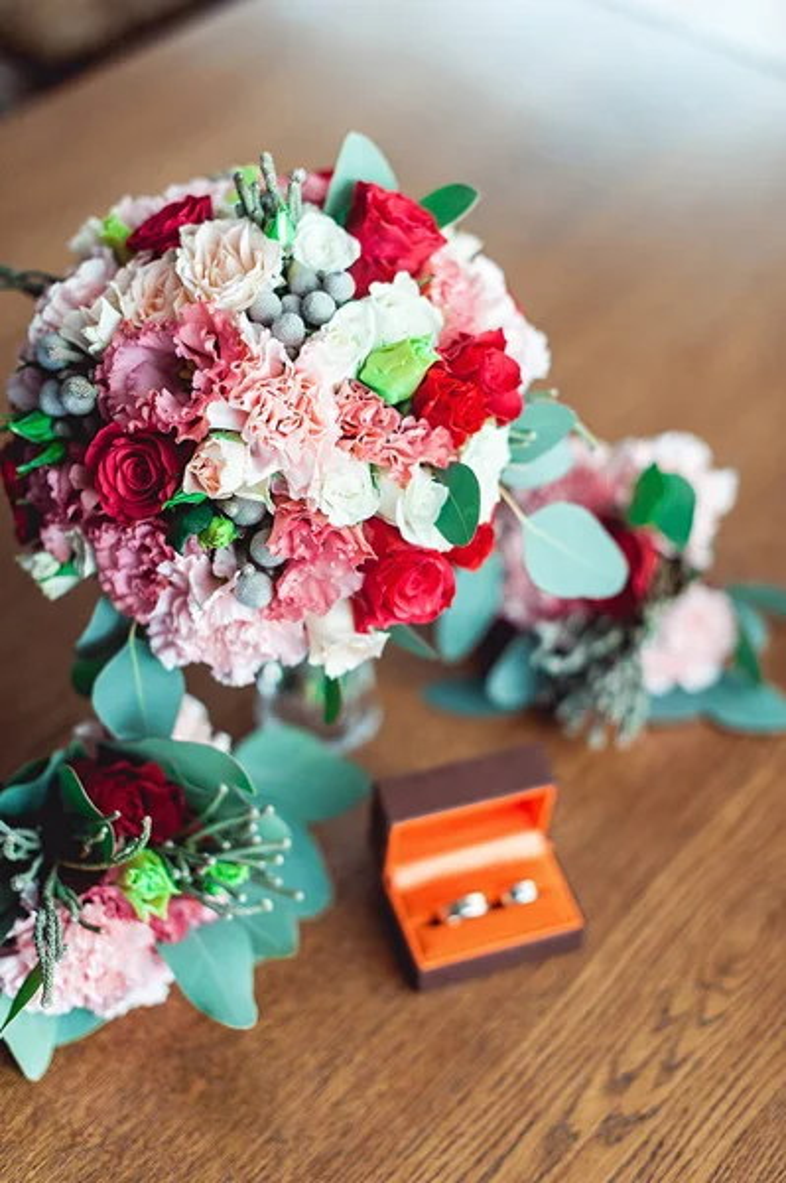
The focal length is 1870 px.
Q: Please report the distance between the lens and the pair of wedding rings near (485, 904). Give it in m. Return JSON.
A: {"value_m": 0.677}
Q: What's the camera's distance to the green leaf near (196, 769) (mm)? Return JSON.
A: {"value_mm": 624}
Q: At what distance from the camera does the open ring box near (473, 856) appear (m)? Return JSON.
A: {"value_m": 0.688}
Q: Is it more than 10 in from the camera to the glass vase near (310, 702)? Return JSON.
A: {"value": true}
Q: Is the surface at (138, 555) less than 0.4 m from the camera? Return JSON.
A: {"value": false}
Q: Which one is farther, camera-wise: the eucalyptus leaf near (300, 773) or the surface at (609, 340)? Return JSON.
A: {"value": "surface at (609, 340)"}
